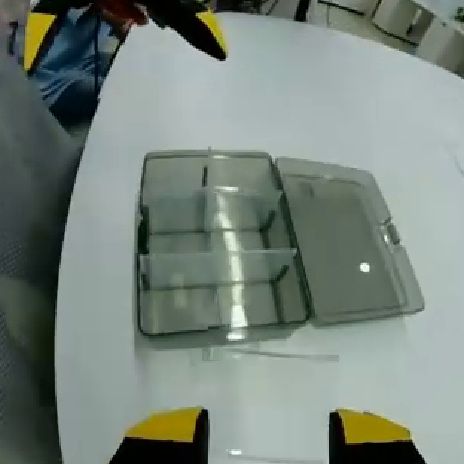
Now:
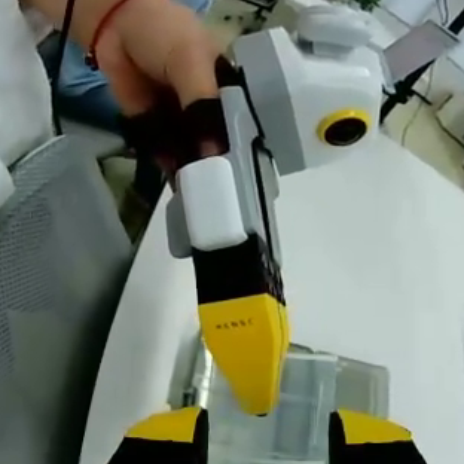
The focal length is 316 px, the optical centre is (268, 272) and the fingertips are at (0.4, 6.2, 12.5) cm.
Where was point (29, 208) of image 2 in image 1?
out of view
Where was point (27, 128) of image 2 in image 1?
out of view
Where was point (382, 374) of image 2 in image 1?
[368, 179]
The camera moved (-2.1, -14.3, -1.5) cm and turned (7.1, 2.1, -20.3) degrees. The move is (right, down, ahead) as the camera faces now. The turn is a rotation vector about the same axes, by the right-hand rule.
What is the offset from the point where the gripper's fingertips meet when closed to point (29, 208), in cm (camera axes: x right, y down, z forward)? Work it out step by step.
Same point in image 1: out of view, so can't triangulate
Depth by eye: about 16.8 cm
Right of the camera: about -16.5 cm
Down from the camera: about -4.4 cm
From the fingertips = (right, down, depth) - fingertips = (-16.5, -4.4, 16.8) - (0.4, 6.2, 12.5) = (-16.9, -10.6, 4.3) cm
If I closed now, would that point be between the fingertips? no
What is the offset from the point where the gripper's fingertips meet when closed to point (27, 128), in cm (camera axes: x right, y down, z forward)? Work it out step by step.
Same point in image 1: out of view, so can't triangulate
Depth by eye: about 14.7 cm
Right of the camera: about -16.0 cm
Down from the camera: about -9.5 cm
From the fingertips = (right, down, depth) - fingertips = (-16.0, -9.5, 14.7) - (0.4, 6.2, 12.5) = (-16.4, -15.7, 2.2) cm
If I closed now, would that point be between the fingertips? no
